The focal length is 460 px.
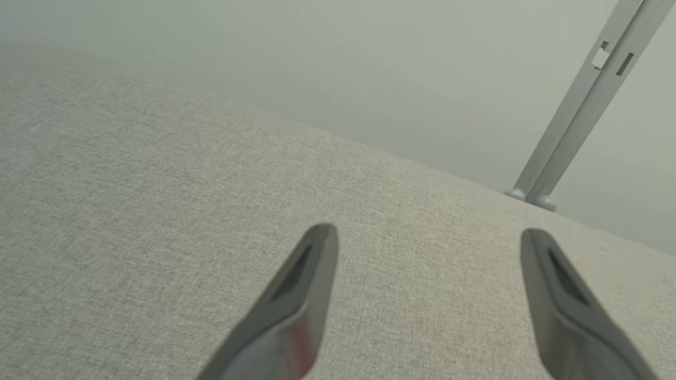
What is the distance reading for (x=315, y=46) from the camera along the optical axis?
62.8cm

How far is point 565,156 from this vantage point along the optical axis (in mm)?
659

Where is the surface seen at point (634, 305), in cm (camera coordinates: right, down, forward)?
(21.1, 8.3, 29.8)

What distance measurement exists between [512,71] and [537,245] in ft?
1.89

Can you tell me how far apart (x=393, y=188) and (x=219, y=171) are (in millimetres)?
122

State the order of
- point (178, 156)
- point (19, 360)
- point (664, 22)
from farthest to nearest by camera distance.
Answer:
point (664, 22) → point (178, 156) → point (19, 360)

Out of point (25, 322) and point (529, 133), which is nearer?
point (25, 322)

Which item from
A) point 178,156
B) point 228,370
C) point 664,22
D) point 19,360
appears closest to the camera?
point 228,370

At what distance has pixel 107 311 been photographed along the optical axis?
202 mm

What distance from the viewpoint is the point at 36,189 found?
252 mm

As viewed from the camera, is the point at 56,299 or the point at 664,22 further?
the point at 664,22

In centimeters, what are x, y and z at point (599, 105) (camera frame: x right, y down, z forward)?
(36.7, -12.2, 61.3)

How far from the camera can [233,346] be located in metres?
0.08

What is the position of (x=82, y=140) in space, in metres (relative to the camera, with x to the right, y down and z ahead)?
(-0.146, -0.028, 0.295)

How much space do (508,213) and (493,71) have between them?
1.047ft

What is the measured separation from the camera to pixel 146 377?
182 mm

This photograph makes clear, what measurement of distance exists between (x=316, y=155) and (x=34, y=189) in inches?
6.76

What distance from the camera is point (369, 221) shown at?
11.76 inches

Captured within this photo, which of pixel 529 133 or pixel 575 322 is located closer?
pixel 575 322

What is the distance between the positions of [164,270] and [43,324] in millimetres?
50

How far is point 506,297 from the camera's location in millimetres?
267

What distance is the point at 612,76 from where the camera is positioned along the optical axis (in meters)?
0.59

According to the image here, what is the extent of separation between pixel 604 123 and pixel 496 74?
18.0cm
